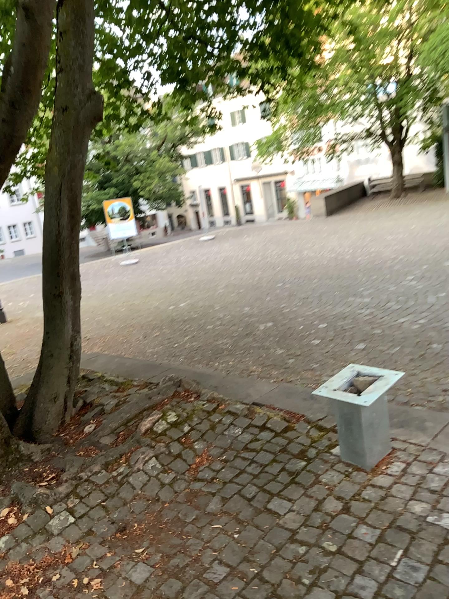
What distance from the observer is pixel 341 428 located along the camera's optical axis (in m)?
2.47

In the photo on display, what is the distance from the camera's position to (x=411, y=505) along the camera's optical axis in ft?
7.00

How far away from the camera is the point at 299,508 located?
222cm

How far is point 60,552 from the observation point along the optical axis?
2229mm

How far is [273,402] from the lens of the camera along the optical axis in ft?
10.8

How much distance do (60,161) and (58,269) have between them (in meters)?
0.69

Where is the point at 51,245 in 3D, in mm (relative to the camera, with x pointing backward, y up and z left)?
(-3217, 336, 1123)

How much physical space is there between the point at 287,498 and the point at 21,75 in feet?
7.01

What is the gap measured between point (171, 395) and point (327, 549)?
5.50ft

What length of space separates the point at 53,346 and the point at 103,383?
2.23ft

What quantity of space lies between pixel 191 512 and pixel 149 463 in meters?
0.48

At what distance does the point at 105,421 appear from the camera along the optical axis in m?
3.21

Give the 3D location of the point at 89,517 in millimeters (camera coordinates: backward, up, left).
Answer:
(-2404, -1058, 658)

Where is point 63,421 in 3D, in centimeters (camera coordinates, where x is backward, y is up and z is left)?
(-330, -82, 108)

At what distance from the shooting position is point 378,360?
4.27 metres

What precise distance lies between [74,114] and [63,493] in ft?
7.24

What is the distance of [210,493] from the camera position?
243 cm

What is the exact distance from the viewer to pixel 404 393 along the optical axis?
354cm

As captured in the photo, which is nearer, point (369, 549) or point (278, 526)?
point (369, 549)
